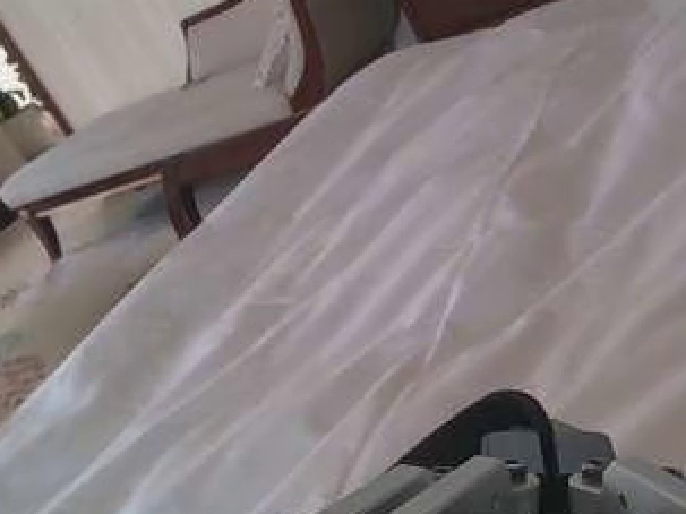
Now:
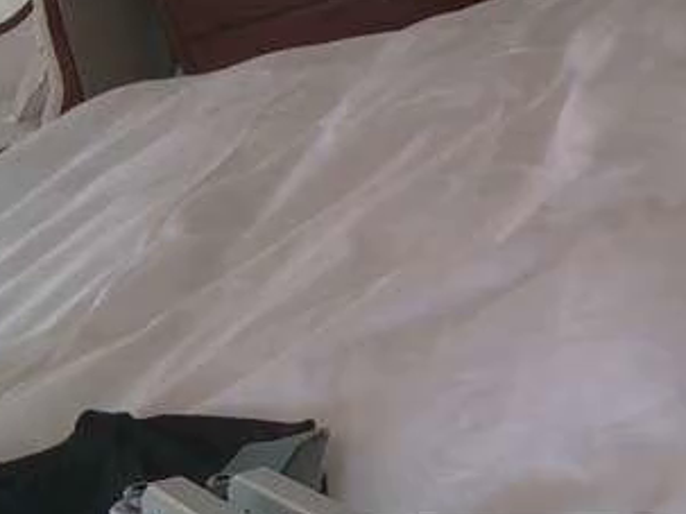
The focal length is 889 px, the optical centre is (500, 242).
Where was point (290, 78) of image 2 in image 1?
[567, 37]
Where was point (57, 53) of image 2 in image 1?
[297, 17]
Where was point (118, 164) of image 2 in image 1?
[416, 140]
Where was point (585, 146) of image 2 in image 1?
out of view
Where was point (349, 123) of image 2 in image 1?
[659, 88]
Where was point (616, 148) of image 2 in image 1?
out of view
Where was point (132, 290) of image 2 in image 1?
[486, 283]
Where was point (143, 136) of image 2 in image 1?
[433, 109]
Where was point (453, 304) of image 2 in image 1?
out of view
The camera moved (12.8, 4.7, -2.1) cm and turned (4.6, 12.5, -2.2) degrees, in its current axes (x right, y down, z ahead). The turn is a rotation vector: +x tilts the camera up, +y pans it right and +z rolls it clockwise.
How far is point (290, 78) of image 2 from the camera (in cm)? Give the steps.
Match in image 1: (567, 37)
Lens distortion: small
With the camera's turn undone = (567, 37) rotated by (-4.6, -12.5, 2.2) degrees = (379, 109)
Shift in x = 379 - 290 = 89 px
Pixels from centre = 379 - 500 = -121 px
Depth = (focal length · move right - pixels from centre · move ahead) / shift = (889 · 12.8 - (-121) · (-2.1)) / 89 = (11379.2 - 254.1) / 89 = 11125.1 / 89 = 125.0 cm
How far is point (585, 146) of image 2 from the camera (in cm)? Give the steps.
Match in image 1: out of view, so can't triangulate
Estimated depth ≈ 70.1 cm
